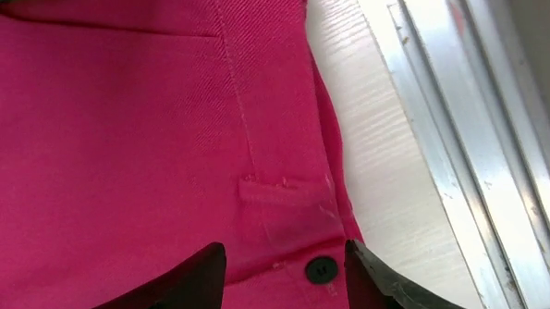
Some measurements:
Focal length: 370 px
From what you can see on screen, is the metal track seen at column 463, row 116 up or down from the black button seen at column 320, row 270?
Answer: Up.
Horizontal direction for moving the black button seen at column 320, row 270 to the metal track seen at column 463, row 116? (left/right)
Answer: Right.
